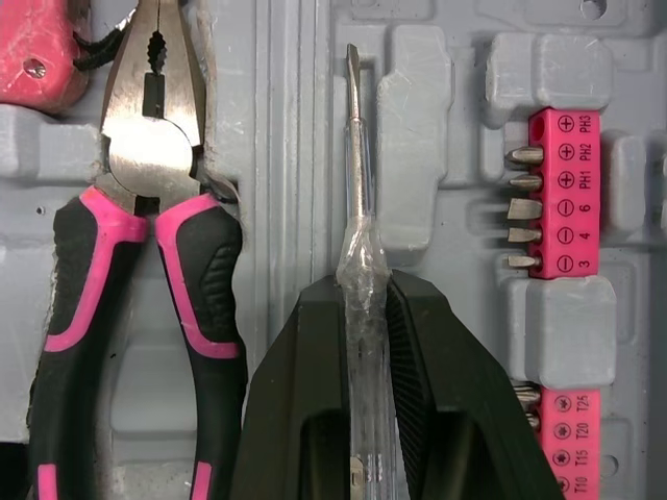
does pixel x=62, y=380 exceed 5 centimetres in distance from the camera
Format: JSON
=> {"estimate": true}
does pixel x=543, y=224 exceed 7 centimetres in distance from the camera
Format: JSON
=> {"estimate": true}
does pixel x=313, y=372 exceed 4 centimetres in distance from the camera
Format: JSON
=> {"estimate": true}
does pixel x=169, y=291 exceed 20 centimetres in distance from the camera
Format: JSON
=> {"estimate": false}
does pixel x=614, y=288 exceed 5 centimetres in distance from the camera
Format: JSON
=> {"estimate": true}
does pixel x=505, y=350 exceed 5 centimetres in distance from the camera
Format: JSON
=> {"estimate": true}
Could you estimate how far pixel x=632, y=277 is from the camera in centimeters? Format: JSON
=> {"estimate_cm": 12.1}
